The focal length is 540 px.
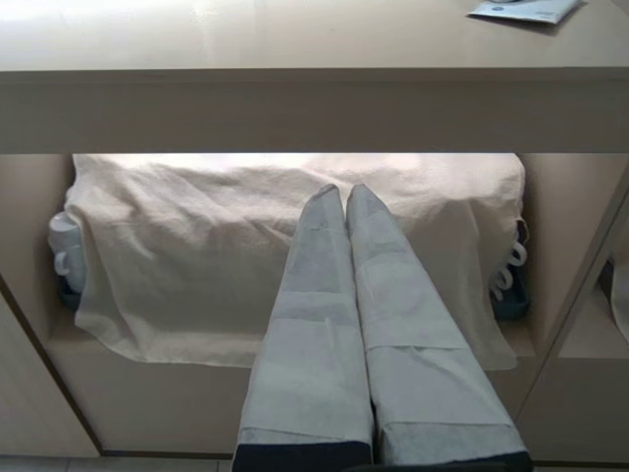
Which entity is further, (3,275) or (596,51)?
(3,275)

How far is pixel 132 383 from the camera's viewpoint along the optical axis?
934mm

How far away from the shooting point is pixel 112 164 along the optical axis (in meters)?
0.88

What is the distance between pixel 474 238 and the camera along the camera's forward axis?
821 millimetres

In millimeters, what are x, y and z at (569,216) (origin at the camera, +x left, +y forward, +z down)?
(-351, 757, -28)

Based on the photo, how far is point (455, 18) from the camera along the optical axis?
61.9 cm

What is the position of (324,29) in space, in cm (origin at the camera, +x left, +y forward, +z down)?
(-1.1, 60.0, -22.9)

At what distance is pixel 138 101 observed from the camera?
1.817ft

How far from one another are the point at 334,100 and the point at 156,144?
20.0 cm

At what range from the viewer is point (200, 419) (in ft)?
3.34

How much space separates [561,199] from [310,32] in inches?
17.06

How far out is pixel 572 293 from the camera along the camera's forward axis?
773 mm

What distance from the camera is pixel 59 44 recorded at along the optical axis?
578 millimetres

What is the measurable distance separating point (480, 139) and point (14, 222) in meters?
0.66

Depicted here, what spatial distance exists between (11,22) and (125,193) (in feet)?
1.02

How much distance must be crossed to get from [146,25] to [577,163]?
1.862 ft

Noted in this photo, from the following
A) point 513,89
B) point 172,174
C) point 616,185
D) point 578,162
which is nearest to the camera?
point 513,89

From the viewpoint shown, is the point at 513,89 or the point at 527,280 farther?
the point at 527,280

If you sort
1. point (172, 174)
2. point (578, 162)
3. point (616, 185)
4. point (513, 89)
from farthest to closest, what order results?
point (172, 174), point (578, 162), point (616, 185), point (513, 89)

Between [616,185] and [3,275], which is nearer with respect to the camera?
[616,185]

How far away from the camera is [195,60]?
54.5 cm

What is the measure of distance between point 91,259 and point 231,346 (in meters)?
0.27

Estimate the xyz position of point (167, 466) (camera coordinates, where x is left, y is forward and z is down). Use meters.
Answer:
(0.311, 1.132, 0.487)
